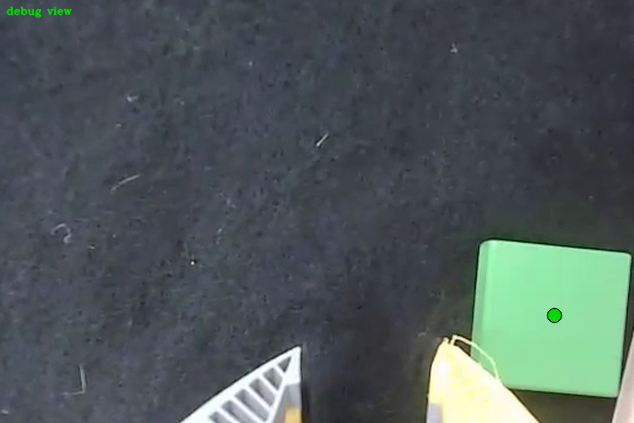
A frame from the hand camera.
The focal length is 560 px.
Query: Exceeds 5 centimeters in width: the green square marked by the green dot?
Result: no
